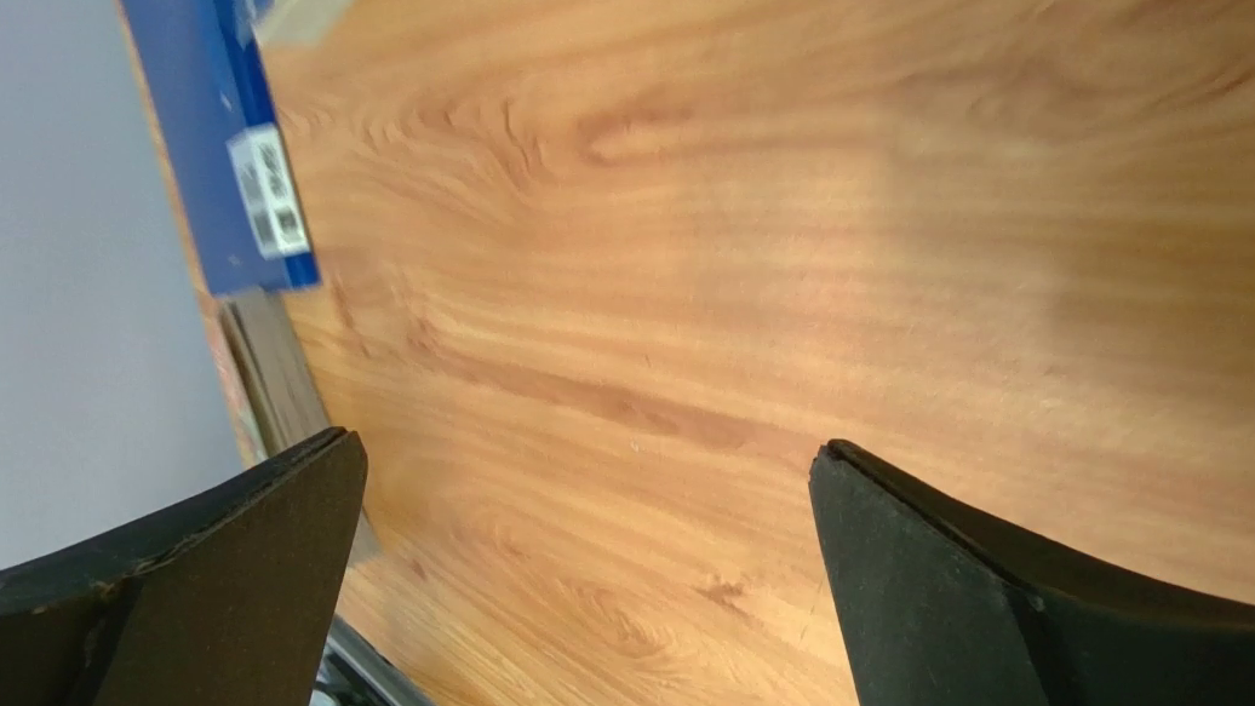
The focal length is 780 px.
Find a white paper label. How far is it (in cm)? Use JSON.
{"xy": [258, 155], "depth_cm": 44.8}
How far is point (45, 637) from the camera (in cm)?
6.5
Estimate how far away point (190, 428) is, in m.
0.773
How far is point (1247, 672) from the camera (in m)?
0.050
